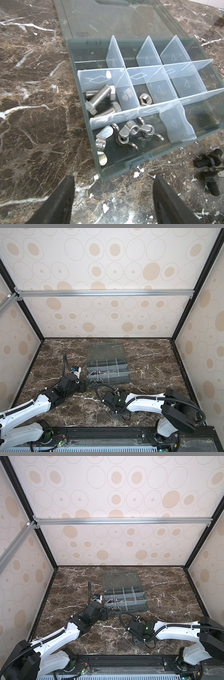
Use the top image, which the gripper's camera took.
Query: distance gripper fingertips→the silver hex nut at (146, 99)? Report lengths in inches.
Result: 7.2 inches.
